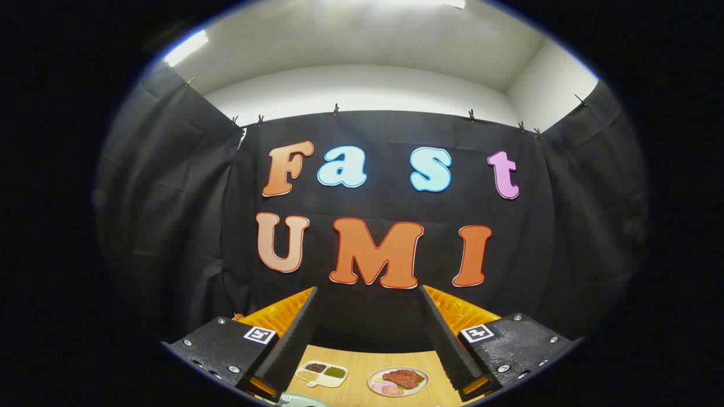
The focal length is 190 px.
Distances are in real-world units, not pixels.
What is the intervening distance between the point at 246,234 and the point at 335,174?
57.1 cm

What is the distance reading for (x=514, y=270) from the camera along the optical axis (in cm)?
60.2

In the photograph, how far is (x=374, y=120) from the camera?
2.797ft

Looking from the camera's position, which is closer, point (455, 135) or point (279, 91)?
point (455, 135)

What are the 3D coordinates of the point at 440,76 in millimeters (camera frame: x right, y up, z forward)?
(702, 1363, 1276)

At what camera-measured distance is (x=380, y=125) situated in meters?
0.841

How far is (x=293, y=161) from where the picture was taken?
86.7cm

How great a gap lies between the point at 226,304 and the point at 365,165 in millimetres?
1101

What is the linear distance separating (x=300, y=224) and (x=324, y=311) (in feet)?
1.490

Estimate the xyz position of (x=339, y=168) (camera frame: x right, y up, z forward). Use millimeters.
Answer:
(-100, 177, 817)

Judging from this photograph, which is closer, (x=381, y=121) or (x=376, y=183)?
(x=376, y=183)

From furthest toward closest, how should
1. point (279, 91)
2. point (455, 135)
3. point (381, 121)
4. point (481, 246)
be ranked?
point (279, 91) > point (381, 121) > point (455, 135) > point (481, 246)

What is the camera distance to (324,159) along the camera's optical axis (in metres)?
0.843

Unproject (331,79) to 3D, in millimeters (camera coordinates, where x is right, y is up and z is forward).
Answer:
(-275, 1218, 1293)

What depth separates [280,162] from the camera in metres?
0.878

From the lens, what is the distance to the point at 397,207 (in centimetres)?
73.8

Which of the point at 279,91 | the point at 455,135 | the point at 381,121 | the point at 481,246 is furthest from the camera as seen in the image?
the point at 279,91

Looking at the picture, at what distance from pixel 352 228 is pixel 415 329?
1.897ft

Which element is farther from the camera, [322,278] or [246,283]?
[246,283]

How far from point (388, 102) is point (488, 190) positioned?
1.017 meters

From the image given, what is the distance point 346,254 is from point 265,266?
1.398 ft

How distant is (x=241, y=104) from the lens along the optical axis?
4.367ft

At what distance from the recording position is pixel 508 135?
724 millimetres
